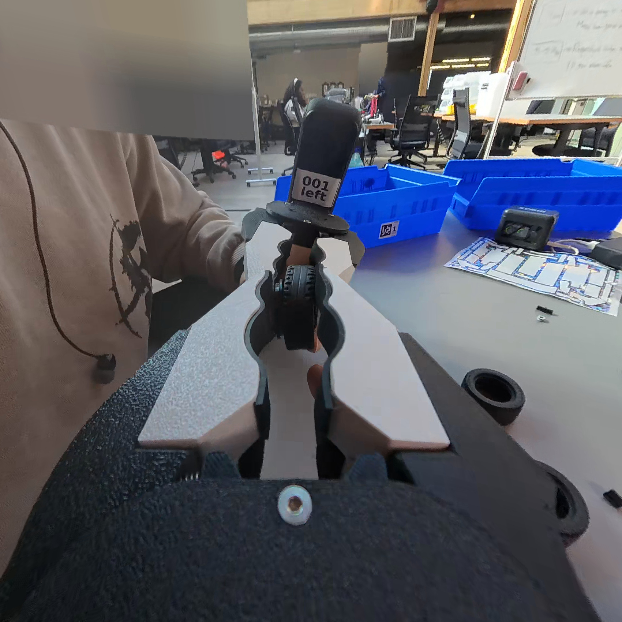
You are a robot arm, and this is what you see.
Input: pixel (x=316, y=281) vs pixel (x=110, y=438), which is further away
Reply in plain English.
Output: Farther: pixel (x=316, y=281)
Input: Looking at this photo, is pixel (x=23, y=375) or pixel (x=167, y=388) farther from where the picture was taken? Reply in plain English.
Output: I think pixel (x=23, y=375).
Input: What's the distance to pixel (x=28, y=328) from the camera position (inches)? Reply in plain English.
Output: Somewhere near 6.6 inches.
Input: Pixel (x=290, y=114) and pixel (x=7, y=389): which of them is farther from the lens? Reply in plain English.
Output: Pixel (x=290, y=114) is the farther one.
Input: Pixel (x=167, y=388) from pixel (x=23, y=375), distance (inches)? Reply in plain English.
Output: Estimated: 6.3 inches.
